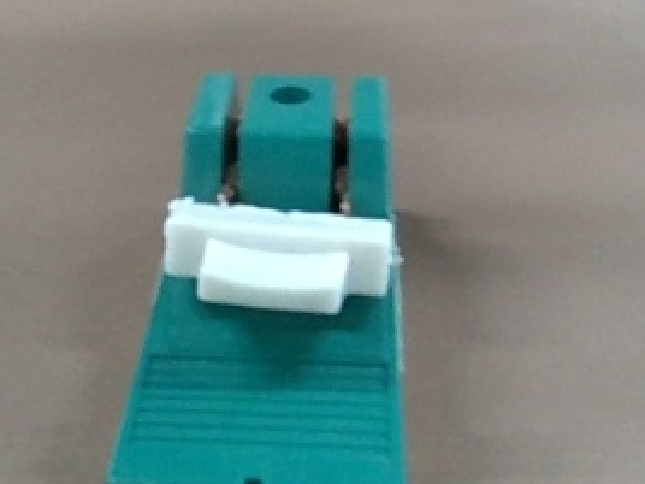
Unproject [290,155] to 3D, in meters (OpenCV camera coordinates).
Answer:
(-0.006, -0.017, 0.182)

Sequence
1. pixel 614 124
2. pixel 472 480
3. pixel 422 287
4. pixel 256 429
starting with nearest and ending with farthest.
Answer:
pixel 256 429
pixel 472 480
pixel 422 287
pixel 614 124

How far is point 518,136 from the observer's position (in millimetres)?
280

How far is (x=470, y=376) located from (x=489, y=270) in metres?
0.037

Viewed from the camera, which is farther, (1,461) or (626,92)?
(626,92)

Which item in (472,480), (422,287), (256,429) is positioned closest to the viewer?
(256,429)

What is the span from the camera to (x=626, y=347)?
0.661 feet

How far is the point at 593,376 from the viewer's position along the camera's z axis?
0.193 meters

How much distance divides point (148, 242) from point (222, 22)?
147 mm

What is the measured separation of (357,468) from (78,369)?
81 mm

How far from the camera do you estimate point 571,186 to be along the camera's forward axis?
0.837ft

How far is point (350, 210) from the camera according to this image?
18.2 cm

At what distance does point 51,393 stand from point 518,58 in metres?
0.209

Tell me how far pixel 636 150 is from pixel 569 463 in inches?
5.02

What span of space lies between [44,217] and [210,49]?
115 mm

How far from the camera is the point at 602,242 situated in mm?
234

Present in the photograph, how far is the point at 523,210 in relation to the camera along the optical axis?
0.246m

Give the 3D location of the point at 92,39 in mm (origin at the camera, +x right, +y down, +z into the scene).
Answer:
(-85, -75, 339)

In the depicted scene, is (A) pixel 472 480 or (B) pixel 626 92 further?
(B) pixel 626 92

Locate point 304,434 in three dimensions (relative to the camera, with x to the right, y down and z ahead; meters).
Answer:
(-0.003, 0.029, 0.140)

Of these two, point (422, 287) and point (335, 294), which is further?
point (422, 287)

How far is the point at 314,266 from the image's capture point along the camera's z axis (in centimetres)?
16.2

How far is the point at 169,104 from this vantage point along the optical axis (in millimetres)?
296
